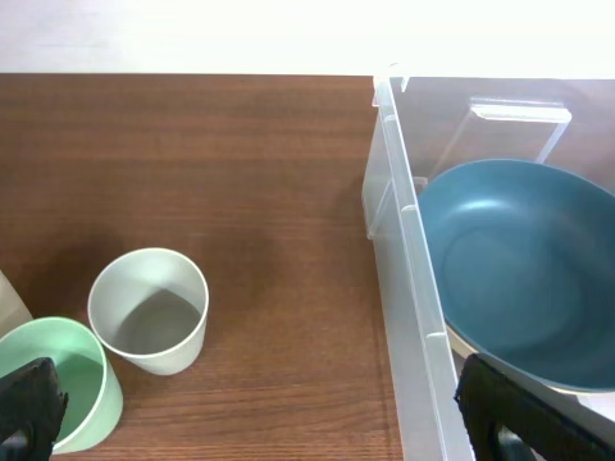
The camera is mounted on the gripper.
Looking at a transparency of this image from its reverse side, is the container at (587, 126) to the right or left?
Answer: left
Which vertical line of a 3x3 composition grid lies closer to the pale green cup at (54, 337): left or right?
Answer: left
